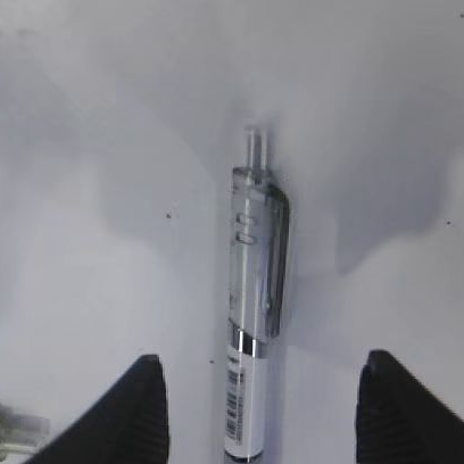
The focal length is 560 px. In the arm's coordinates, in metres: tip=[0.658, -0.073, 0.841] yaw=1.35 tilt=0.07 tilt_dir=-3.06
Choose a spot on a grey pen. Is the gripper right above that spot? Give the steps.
Grey pen: pixel (259, 205)
Where the gripper would land: (258, 302)
Gap right in the picture: about 0.001 m
Gap up in the picture: about 0.027 m
Picture right, in the arm's axes = (cos(yaw), sin(yaw)) = (cos(1.35), sin(1.35)) = (0.219, 0.976)
Picture up, in the arm's axes = (-sin(yaw), cos(yaw)) = (-0.976, 0.219)
Move = gap right * picture right + gap up * picture up = 0.001 * (0.219, 0.976) + 0.027 * (-0.976, 0.219) = (-0.026, 0.007) m
Goal = tip + move = (0.658, -0.073) + (-0.026, 0.007) = (0.632, -0.066) m
Length of the move = sqrt((-0.026)^2 + 0.007^2) = 0.027 m
Lined up (within 0.02 m)? 0.027 >= 0.02, so no
